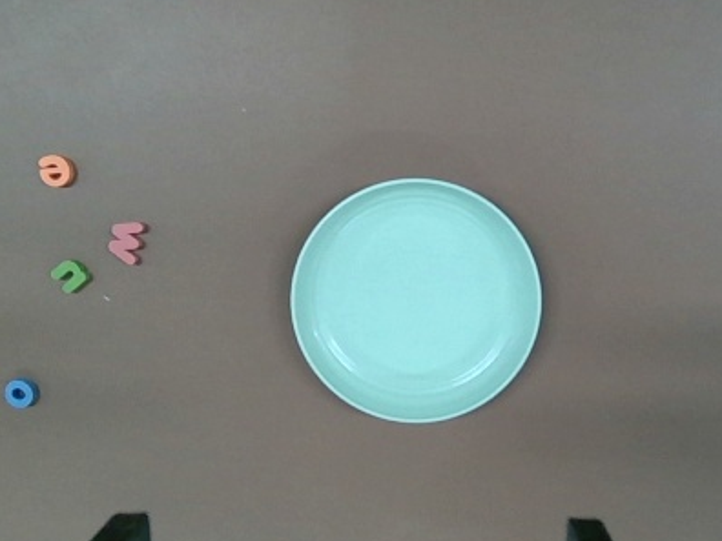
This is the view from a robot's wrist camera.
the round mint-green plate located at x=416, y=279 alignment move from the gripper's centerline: right: 0.8 inches, up: 0.4 inches
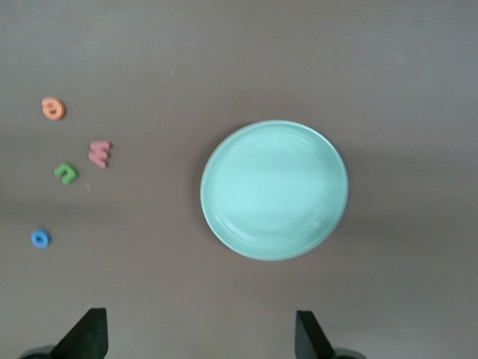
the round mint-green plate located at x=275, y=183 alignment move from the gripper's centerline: right: 3.3 inches, up: 2.0 inches
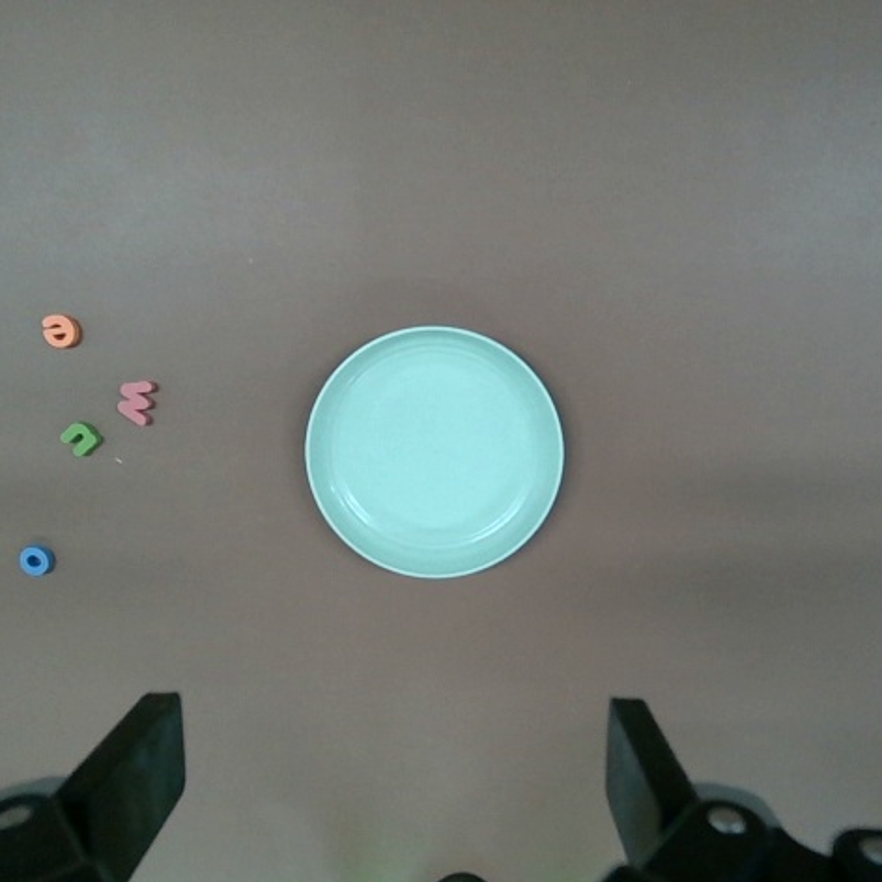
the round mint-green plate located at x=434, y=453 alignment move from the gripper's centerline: right: 0.1 inches, up: 0.4 inches
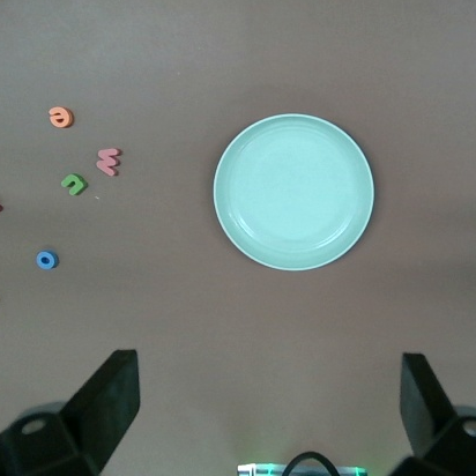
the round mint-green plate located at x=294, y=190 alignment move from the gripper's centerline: right: 0.1 inches, up: 1.0 inches
